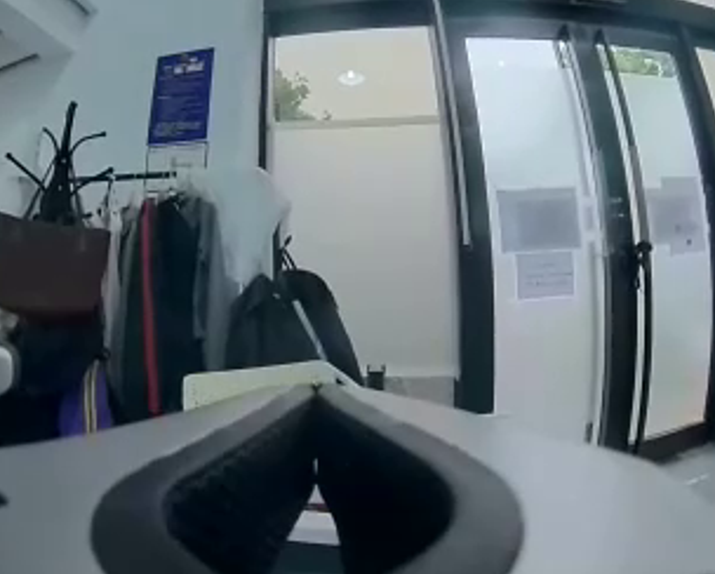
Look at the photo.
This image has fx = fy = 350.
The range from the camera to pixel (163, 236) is 101.7 cm.
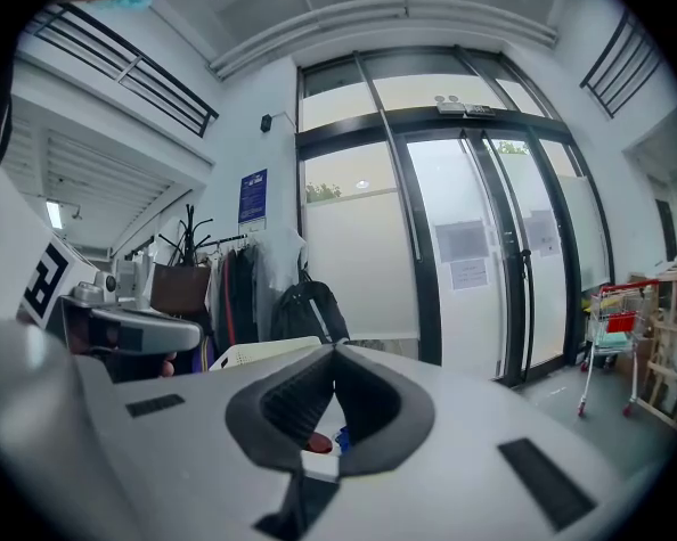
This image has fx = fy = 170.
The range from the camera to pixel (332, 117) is 150.8 cm.
